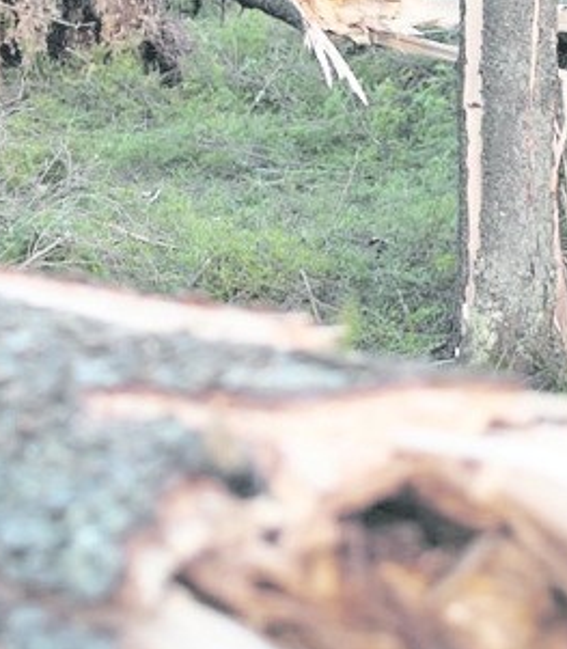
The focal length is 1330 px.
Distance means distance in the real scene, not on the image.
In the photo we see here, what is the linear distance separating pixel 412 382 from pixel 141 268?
4744mm

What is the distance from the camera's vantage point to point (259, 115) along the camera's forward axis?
29.7ft

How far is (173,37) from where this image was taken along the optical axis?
9.89m

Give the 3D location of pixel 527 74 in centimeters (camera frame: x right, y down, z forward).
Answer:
(89, -92, 477)

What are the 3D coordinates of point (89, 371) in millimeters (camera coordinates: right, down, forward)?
(-186, 44, 1306)

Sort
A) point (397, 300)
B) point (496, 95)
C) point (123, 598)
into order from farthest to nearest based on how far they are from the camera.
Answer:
point (397, 300), point (496, 95), point (123, 598)

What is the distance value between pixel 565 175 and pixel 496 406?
3941 mm

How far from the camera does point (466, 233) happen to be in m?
4.96

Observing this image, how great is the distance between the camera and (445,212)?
6.68 meters

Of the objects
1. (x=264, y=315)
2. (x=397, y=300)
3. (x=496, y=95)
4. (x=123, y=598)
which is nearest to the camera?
(x=123, y=598)

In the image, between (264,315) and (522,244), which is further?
(522,244)

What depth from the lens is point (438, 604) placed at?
1.09 metres

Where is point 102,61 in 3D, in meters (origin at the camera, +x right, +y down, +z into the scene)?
(-1.32, -1.91, 9.64)

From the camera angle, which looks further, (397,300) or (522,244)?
(397,300)

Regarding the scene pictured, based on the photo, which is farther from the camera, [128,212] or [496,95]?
[128,212]

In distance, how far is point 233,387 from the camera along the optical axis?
3.86 feet

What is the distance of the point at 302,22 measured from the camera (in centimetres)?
588

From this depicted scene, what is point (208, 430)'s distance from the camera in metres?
1.11

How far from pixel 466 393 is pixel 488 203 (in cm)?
382

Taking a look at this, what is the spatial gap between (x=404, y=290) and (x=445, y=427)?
477 cm

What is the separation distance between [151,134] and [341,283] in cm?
281

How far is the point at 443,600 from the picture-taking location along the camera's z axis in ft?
3.57

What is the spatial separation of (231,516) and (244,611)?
0.09 meters
